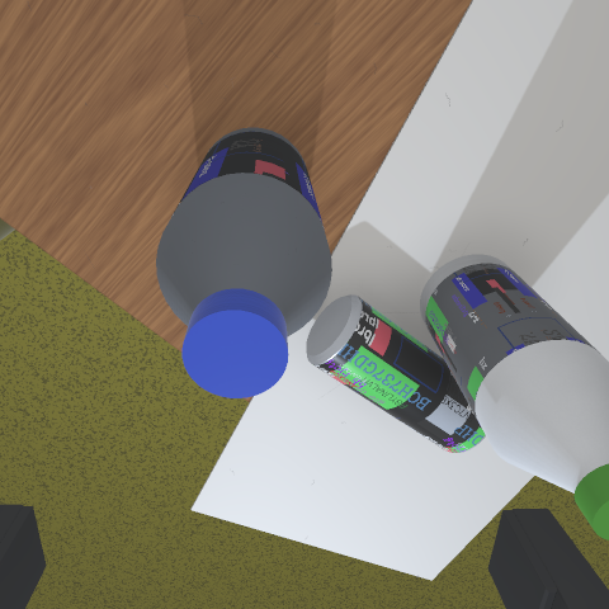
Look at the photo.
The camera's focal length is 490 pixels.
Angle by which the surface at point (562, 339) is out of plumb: 0 degrees
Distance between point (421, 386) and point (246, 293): 20.7 cm
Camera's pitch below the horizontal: 62 degrees
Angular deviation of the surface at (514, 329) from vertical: 0 degrees
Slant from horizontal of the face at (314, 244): 61 degrees
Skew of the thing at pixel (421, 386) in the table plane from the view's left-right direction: 39 degrees
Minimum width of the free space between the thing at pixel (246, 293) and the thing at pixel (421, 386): 5.6 cm
